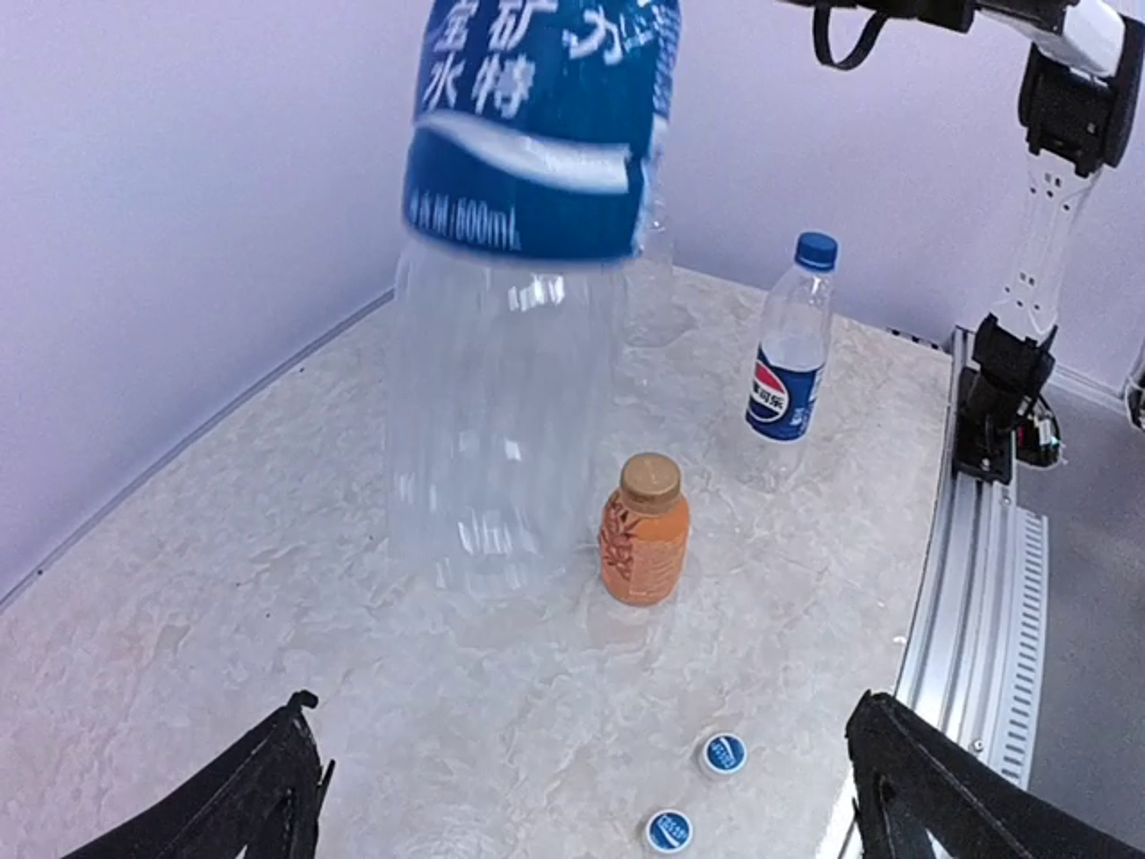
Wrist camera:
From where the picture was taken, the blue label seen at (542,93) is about 11 cm away.
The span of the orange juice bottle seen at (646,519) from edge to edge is 6 cm.
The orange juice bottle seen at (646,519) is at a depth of 41 cm.
